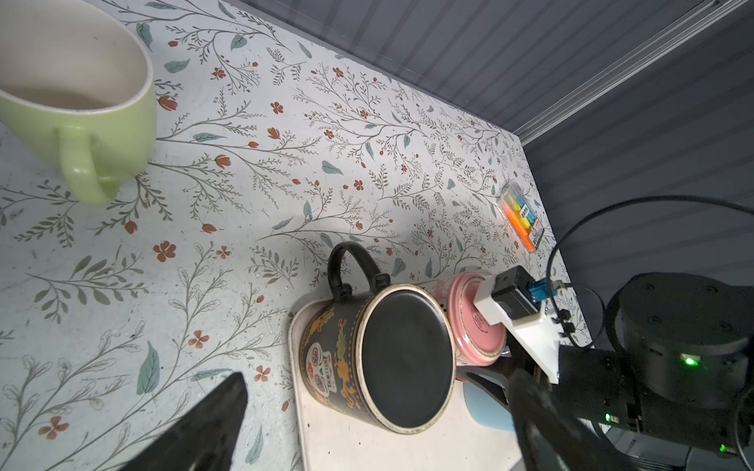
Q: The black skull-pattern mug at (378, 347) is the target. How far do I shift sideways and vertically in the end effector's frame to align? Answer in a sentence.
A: Move the gripper 0.2 cm right and 6.8 cm down.
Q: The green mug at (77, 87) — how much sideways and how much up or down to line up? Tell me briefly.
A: 23.3 cm left and 9.3 cm up, roughly.
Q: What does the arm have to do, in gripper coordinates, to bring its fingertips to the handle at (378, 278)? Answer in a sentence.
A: In the gripper's own frame, the offset from the fingertips to the handle at (378, 278) is 0.3 cm right, 4.3 cm down and 12.4 cm forward.
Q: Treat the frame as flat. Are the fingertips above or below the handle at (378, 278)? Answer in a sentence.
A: The fingertips appear below the handle at (378, 278) in the frame.
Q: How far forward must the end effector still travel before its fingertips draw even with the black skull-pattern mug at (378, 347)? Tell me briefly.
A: Approx. 7.8 cm.
